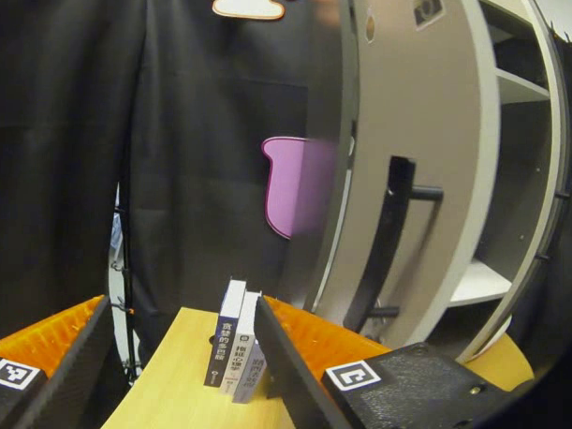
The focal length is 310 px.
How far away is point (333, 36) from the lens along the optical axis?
35.1 cm

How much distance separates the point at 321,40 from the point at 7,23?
19.26 inches

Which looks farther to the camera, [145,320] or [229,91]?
[145,320]

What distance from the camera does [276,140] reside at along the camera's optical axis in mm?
686

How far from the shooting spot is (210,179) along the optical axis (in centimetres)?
70.4

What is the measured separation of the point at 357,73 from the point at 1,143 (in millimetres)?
452

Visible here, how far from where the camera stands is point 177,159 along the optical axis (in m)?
0.664

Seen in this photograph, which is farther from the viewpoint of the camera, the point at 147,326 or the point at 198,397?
the point at 147,326

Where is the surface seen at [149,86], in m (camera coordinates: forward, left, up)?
(0.568, 0.297, 0.330)

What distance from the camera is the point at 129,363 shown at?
2.604 ft

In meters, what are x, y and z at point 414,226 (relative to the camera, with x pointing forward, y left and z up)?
(0.202, -0.093, -0.012)

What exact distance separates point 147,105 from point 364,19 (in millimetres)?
519

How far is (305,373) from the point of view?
0.290 ft

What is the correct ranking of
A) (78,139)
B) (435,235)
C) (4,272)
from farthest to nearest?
(78,139)
(4,272)
(435,235)

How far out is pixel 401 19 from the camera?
0.198 m

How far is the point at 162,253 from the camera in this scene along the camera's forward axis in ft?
2.355

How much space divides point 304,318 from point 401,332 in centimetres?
10.2

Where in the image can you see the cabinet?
(511,110)
